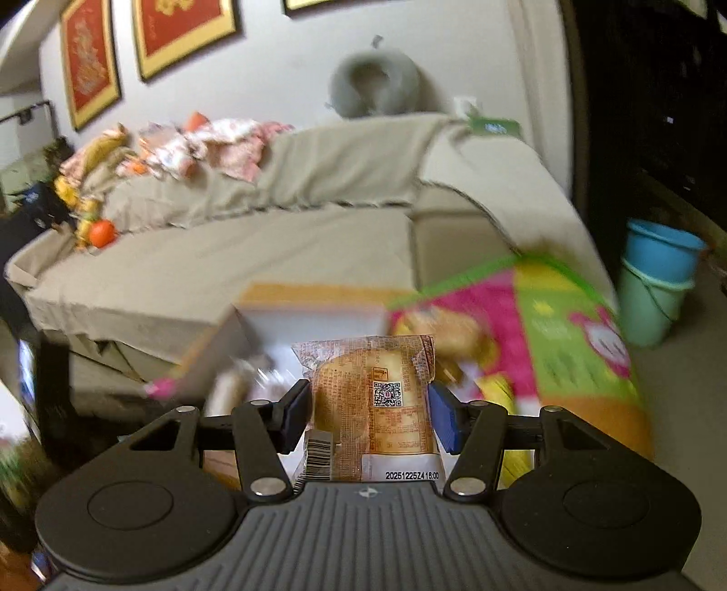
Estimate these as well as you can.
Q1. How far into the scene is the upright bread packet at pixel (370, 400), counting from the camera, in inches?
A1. 5.2 inches

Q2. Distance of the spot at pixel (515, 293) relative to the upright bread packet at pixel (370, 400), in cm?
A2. 37.7 centimeters

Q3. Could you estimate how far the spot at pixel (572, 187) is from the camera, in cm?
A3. 64.9 centimeters

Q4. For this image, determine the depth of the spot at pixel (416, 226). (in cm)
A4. 46.0 centimeters

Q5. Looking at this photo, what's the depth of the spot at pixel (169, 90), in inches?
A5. 47.6 inches

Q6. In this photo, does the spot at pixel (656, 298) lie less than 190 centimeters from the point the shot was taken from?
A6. yes

